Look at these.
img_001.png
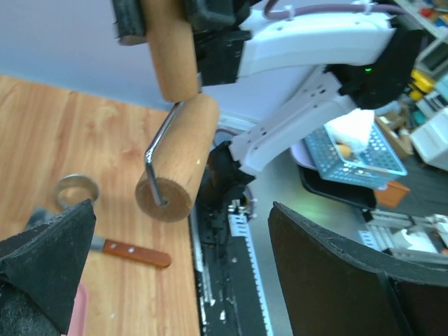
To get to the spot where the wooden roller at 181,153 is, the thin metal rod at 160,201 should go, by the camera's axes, 10 mm to the right, 23 mm up and 7 mm forward.
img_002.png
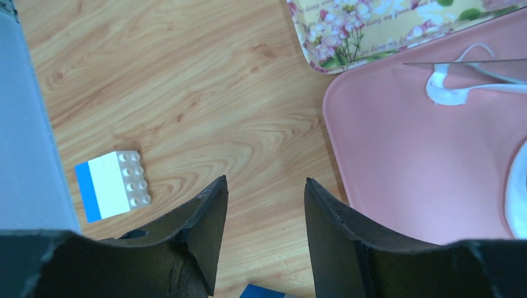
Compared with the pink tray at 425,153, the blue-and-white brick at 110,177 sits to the left in the photo.
